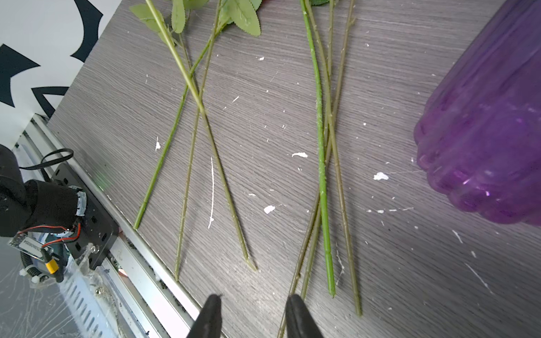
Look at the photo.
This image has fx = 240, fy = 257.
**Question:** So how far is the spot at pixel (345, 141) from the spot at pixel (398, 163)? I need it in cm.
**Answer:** 4.9

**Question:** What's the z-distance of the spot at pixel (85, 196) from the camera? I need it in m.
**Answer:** 0.333

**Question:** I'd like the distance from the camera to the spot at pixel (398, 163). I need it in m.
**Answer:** 0.214

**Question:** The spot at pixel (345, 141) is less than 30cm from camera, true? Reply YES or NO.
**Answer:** YES

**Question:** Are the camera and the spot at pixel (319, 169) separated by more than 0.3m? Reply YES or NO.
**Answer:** NO

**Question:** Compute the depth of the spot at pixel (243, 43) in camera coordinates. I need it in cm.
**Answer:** 32.3

